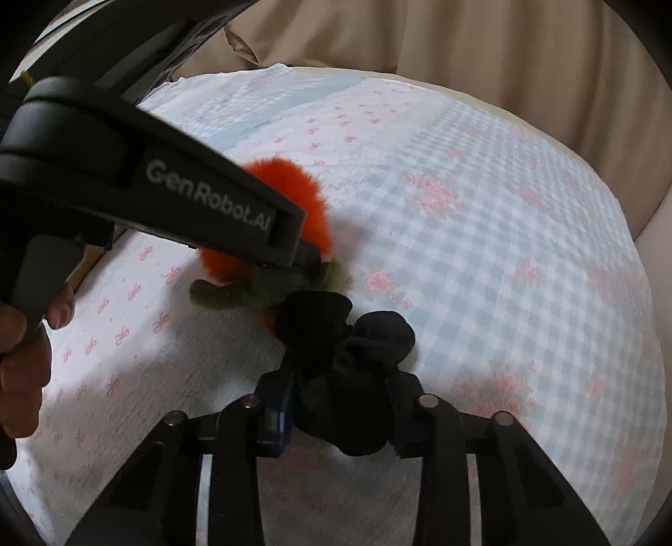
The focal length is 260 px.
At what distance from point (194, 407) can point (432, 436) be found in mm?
108

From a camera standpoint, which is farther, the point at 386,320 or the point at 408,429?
the point at 386,320

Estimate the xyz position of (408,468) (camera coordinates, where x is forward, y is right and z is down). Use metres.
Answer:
(0.088, 0.031, 0.078)

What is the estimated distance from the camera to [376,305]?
0.437 ft

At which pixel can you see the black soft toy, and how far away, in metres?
[345, 370], 0.095 metres

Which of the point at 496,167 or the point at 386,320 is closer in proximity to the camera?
the point at 386,320

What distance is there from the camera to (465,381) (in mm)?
108

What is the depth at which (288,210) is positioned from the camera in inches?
3.13

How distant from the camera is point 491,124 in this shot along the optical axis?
28.8cm

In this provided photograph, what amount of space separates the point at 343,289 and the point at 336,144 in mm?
170

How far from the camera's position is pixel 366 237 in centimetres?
15.8

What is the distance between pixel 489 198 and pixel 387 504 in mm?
225

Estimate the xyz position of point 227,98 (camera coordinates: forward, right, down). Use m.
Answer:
(0.378, -0.216, -0.373)

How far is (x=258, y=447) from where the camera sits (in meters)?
0.065

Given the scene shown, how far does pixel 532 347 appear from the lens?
113 mm

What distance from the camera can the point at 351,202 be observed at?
177 mm

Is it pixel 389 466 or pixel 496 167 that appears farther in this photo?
pixel 496 167

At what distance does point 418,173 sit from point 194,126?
1.167 ft
